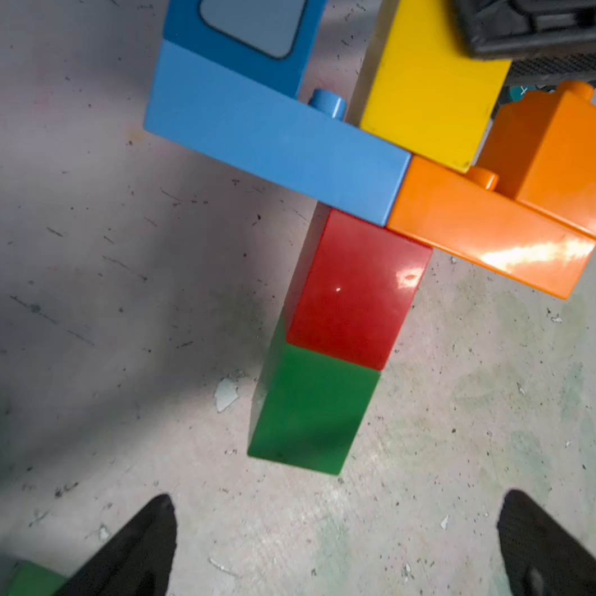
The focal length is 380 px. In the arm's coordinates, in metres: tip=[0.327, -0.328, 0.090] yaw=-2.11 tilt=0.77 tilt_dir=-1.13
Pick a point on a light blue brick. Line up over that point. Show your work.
Light blue brick: at (279, 145)
Going straight down, the gripper lands at: (255, 435)
Error right in the picture ≈ -0.021 m, after correcting for the viewing angle (in raw pixels, the point is right of the landing spot)
Error up in the picture ≈ 0.080 m
Picture right, in the arm's axes = (cos(yaw), sin(yaw)) = (cos(-2.11), sin(-2.11)) = (-0.513, -0.858)
Picture up, in the arm's axes = (-sin(yaw), cos(yaw)) = (0.858, -0.513)
Move = error right · picture right + error up · picture up = -0.021 · (-0.513, -0.858) + 0.080 · (0.858, -0.513) = (0.079, -0.023) m
Target = tip + move = (0.327, -0.328) + (0.079, -0.023) = (0.406, -0.351) m
Length of the move = √(0.079² + (-0.023)²) = 0.082 m
Lined up already (within 0.02 m)? 0.082 ≥ 0.02, so no
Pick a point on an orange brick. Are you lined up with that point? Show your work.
Orange brick: at (558, 149)
Going straight down, the gripper lands at: (255, 435)
Error right in the picture ≈ 0.048 m
Error up in the picture ≈ 0.083 m
Picture right, in the arm's axes = (cos(yaw), sin(yaw)) = (cos(-2.11), sin(-2.11)) = (-0.513, -0.858)
Picture up, in the arm's axes = (-sin(yaw), cos(yaw)) = (0.858, -0.513)
Move = error right · picture right + error up · picture up = 0.048 · (-0.513, -0.858) + 0.083 · (0.858, -0.513) = (0.047, -0.084) m
Target = tip + move = (0.327, -0.328) + (0.047, -0.084) = (0.374, -0.412) m
Length of the move = √(0.047² + (-0.084)²) = 0.096 m
Lined up (within 0.02 m)? 0.096 ≥ 0.02, so no
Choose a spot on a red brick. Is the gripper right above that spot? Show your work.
Red brick: at (356, 289)
Going straight down, the gripper lands at: (255, 435)
Error right in the picture ≈ 0.005 m
Error up in the picture ≈ 0.050 m
Picture right, in the arm's axes = (cos(yaw), sin(yaw)) = (cos(-2.11), sin(-2.11)) = (-0.513, -0.858)
Picture up, in the arm's axes = (-sin(yaw), cos(yaw)) = (0.858, -0.513)
Move = error right · picture right + error up · picture up = 0.005 · (-0.513, -0.858) + 0.050 · (0.858, -0.513) = (0.040, -0.030) m
Target = tip + move = (0.327, -0.328) + (0.040, -0.030) = (0.367, -0.358) m
Length of the move = √(0.040² + (-0.030)²) = 0.050 m
Lined up (within 0.02 m)? 0.050 ≥ 0.02, so no
